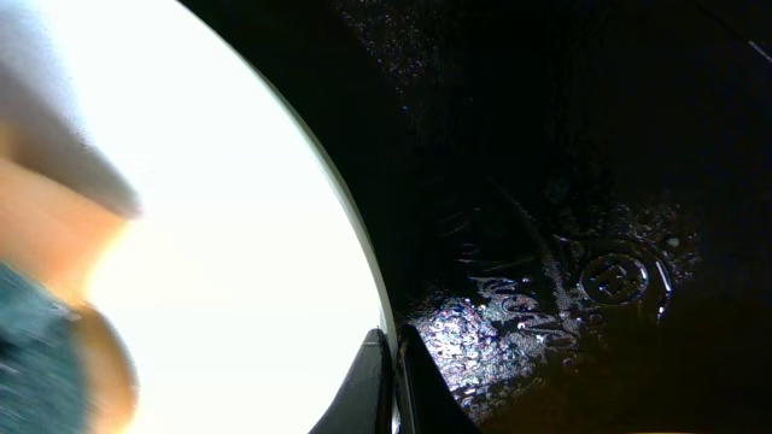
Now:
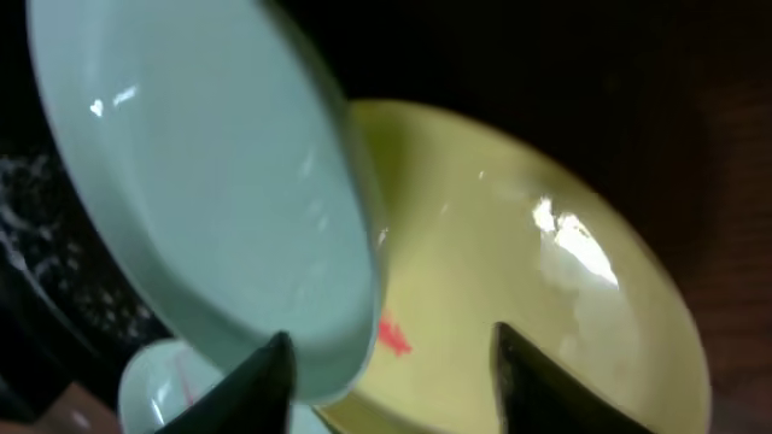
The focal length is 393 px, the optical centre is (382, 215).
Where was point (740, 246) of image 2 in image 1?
out of view
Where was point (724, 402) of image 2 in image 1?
out of view
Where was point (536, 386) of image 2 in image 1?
on the gripper
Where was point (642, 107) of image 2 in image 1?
out of view
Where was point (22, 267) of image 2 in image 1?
out of view
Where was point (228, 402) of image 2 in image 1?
on the gripper
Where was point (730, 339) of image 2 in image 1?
out of view
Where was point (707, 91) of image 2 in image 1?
out of view
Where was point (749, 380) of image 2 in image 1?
out of view
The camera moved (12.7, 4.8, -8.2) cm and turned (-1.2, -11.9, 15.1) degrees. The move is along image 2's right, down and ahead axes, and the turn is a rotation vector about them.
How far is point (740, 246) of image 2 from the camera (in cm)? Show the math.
In image 1: out of view, so can't triangulate
Depth ≈ 13.3 cm
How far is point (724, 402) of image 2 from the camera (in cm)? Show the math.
In image 1: out of view, so can't triangulate
Depth ≈ 16.2 cm
